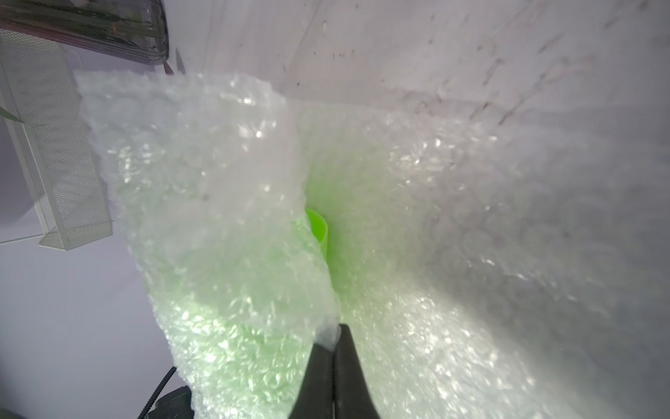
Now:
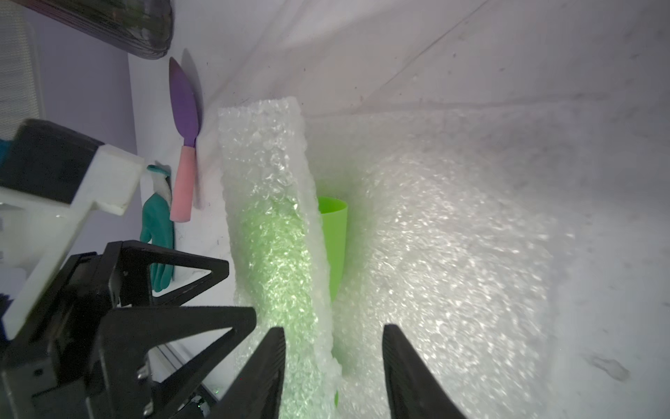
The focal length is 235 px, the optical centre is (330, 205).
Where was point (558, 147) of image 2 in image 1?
[502, 96]
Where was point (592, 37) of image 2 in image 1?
out of view
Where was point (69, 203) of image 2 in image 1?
moved
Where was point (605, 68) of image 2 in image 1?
out of view
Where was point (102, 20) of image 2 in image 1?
[106, 37]
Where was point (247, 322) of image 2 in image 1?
moved
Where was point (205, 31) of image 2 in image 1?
[183, 25]
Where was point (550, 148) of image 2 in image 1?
[491, 100]
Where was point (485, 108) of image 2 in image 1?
[399, 49]
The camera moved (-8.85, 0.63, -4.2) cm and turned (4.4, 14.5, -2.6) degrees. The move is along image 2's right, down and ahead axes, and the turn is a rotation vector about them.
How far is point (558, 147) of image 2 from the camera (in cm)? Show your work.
Same point in image 1: (502, 96)
Lens distortion: small, but non-square pixels can throw off triangulation
Estimated depth ≈ 12.6 cm
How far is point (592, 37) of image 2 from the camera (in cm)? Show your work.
Same point in image 1: out of view, so can't triangulate
Estimated depth ≈ 11.4 cm
